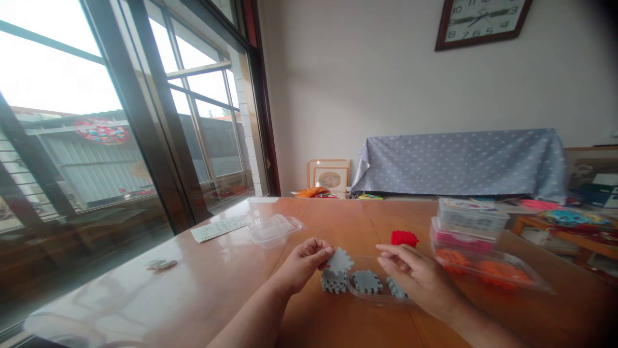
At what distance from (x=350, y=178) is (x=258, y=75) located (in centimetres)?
153.4

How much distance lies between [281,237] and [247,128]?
1.544 metres

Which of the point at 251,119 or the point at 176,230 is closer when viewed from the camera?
the point at 176,230

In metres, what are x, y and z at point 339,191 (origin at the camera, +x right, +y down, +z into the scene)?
(0.305, 0.189, 1.635)

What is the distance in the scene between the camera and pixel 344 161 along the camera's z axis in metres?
1.711

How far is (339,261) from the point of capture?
12.73 inches

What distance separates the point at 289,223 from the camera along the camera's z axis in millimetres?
549

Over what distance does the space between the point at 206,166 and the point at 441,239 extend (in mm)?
3150

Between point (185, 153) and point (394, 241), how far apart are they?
1.046 metres

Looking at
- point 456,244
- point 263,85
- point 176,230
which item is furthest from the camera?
point 263,85

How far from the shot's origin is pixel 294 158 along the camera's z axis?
1.857 m

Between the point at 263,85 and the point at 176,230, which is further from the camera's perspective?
the point at 263,85

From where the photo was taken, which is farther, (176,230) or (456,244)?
(176,230)

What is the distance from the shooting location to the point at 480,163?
4.279 feet

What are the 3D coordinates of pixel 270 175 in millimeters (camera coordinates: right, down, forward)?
(-432, -45, 1668)

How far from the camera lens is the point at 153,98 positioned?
0.683 m

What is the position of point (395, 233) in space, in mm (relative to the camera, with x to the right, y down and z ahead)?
(246, 211, 447)

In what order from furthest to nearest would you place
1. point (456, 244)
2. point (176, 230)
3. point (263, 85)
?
point (263, 85)
point (176, 230)
point (456, 244)

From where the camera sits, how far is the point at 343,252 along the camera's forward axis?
0.333 m

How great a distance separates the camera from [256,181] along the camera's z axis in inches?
74.41

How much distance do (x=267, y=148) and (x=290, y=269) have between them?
1.505 metres

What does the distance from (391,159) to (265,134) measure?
1250 millimetres

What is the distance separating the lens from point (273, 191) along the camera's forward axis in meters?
1.770
